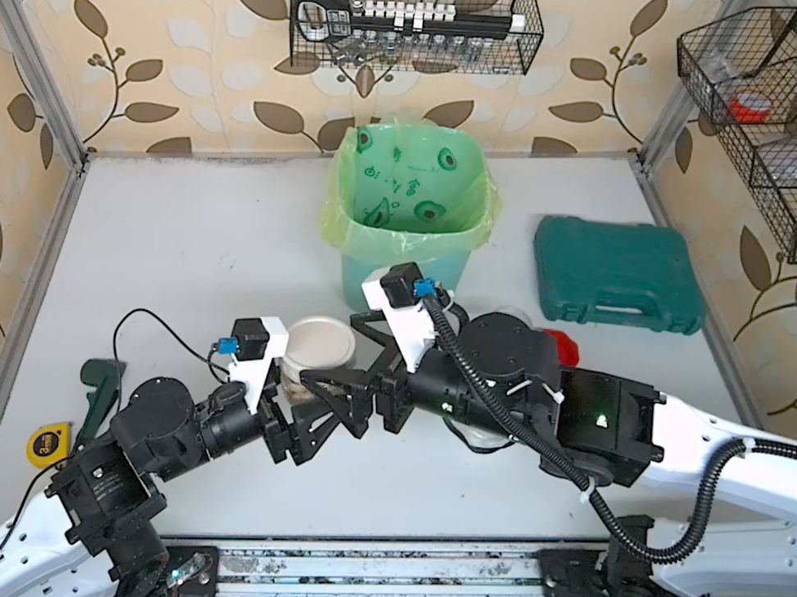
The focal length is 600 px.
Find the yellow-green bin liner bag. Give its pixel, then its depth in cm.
(402, 195), 100.3 cm
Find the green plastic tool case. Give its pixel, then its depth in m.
(626, 273), 0.983 m
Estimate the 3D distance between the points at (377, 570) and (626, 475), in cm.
42.7
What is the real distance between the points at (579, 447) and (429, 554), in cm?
41.3
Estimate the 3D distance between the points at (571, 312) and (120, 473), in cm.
70.9
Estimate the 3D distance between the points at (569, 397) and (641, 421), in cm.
5.4
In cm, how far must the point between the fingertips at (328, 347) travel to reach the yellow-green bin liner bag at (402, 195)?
44.1
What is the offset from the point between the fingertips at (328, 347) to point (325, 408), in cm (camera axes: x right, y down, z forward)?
-0.2, 5.3, -2.7
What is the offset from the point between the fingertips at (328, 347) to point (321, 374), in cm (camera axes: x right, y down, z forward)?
-0.7, 1.2, -6.1
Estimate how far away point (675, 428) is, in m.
0.46
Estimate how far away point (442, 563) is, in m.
0.77
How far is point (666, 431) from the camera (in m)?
0.46
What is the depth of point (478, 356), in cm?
45.7
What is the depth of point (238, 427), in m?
0.58
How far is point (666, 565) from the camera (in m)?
0.61
